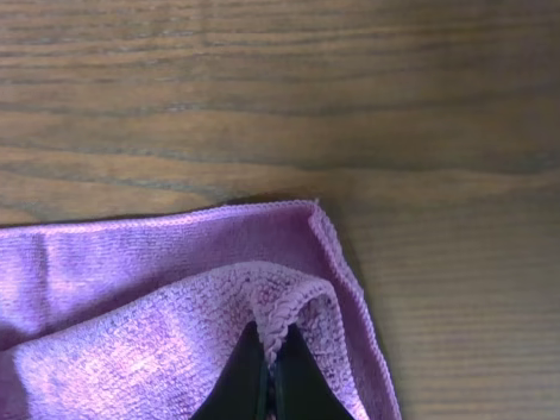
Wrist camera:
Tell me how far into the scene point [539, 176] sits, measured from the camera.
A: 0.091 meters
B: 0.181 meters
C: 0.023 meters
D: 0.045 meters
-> B: 0.181 meters
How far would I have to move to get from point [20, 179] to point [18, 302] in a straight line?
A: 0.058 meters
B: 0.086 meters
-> A: 0.058 meters
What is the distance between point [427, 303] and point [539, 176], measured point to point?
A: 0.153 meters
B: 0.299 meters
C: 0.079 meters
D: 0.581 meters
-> C: 0.079 meters
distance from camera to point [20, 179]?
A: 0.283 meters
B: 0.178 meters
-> B: 0.178 meters
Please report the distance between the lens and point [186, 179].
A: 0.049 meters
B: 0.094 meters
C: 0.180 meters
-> C: 0.180 meters
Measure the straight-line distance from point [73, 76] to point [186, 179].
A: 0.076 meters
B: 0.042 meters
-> A: 0.076 meters
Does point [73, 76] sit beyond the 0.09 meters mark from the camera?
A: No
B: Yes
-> B: Yes
